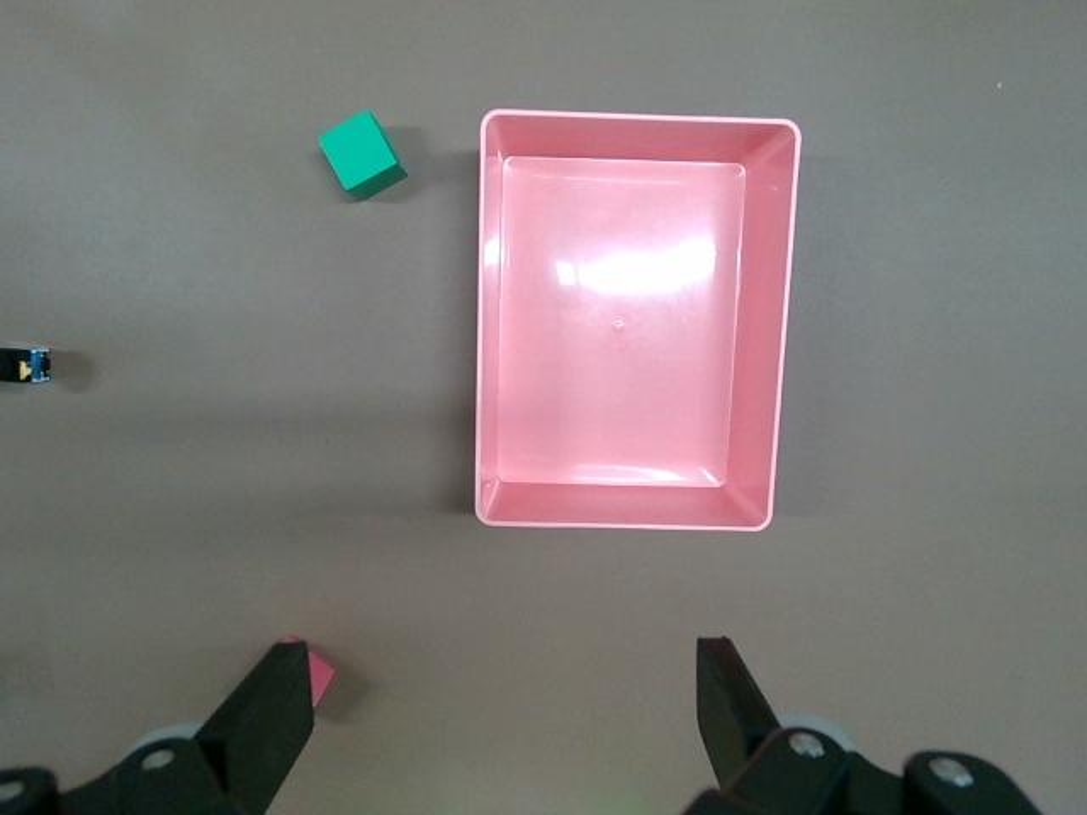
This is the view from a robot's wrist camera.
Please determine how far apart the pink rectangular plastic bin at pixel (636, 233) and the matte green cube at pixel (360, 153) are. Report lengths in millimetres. 246
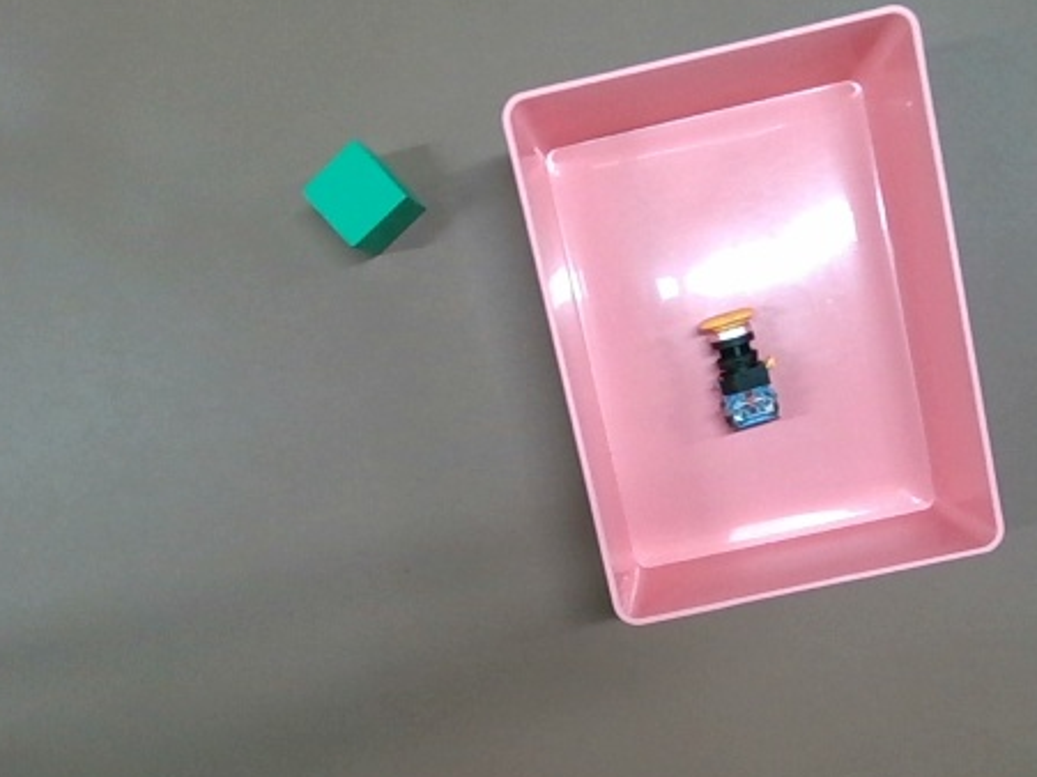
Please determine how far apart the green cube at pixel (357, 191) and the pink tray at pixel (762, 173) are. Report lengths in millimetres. 266
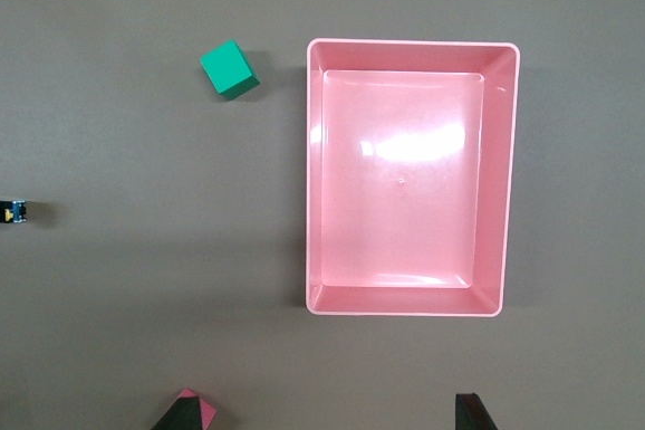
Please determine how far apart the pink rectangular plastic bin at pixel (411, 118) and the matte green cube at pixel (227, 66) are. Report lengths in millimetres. 247
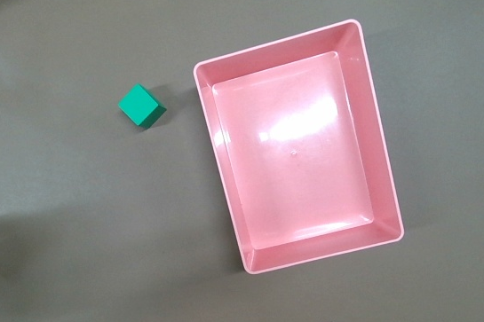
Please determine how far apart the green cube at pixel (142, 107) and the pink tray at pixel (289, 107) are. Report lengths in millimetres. 243
